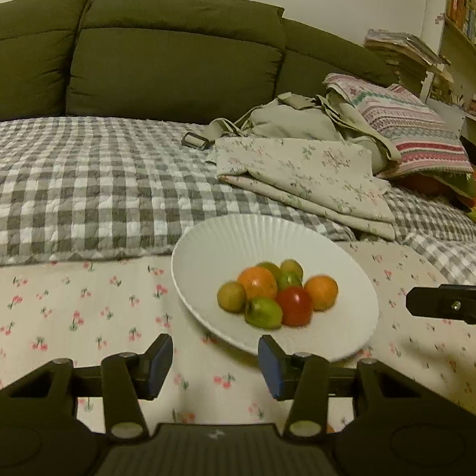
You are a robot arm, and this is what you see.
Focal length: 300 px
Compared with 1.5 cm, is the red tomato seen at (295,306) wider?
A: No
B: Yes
B: Yes
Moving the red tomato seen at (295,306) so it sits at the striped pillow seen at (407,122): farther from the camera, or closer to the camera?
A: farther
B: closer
A: farther
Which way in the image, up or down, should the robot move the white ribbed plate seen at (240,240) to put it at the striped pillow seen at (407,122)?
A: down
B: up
B: up
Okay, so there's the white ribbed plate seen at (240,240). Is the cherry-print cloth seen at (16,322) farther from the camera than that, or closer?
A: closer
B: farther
A: closer
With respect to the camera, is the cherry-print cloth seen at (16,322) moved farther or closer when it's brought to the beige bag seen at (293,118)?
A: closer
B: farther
B: farther
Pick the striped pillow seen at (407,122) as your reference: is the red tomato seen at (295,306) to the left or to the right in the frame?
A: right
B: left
B: left
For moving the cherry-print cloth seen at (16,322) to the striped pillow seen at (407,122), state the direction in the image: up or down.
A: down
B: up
B: up
